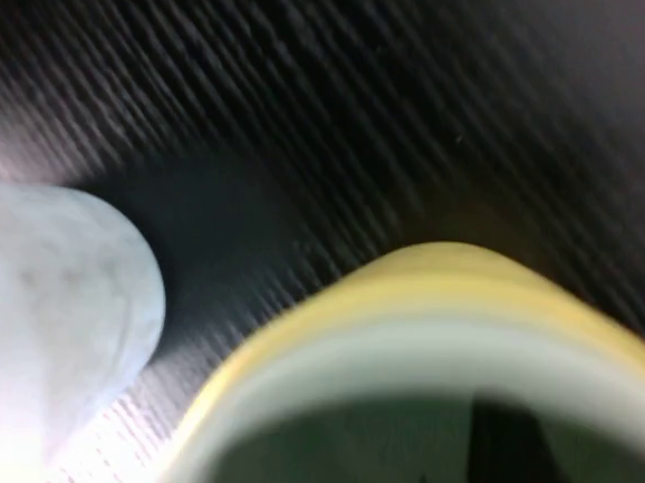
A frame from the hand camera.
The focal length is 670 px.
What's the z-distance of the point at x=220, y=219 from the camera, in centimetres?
About 18.9 cm.
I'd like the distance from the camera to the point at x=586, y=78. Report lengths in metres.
About 0.169 m.
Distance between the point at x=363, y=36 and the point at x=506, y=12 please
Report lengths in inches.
About 1.4 in.
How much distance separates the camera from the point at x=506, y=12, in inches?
About 6.7 in.
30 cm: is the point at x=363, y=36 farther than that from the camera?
No.
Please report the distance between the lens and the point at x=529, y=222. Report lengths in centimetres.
About 17.5 cm.
